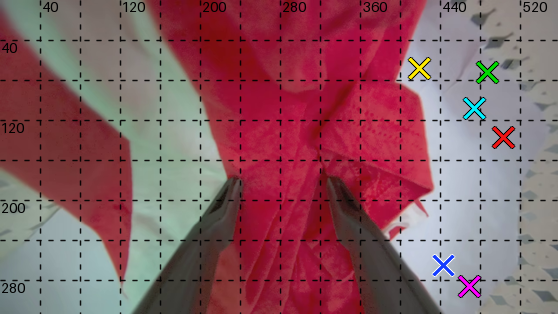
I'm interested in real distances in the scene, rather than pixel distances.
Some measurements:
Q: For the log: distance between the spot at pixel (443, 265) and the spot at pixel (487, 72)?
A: The estimated distance from the spot at pixel (487, 72) to the spot at pixel (443, 265) is 0.221 m.
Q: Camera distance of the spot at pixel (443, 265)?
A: In this image, the depth of the spot at pixel (443, 265) is roughly 0.223 m.
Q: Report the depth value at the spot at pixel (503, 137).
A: Relative to the camera, the spot at pixel (503, 137) sits at a depth of 0.237 m.
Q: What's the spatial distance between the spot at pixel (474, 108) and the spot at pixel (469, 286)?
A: The direct distance between the spot at pixel (474, 108) and the spot at pixel (469, 286) works out to 0.201 m.
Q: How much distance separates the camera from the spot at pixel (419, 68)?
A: In camera coordinates, the spot at pixel (419, 68) has a depth of 0.210 m.
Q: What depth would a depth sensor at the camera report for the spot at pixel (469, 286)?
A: The distance between the camera and the spot at pixel (469, 286) comes out to 0.231 m.
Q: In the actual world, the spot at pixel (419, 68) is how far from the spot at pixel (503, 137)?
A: The direct distance between the spot at pixel (419, 68) and the spot at pixel (503, 137) works out to 0.140 m.
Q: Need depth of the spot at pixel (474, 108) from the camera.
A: From the lens, the spot at pixel (474, 108) is about 0.225 m away.
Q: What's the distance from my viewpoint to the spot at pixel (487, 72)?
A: Along the camera's viewing axis, the spot at pixel (487, 72) is 0.228 m out.
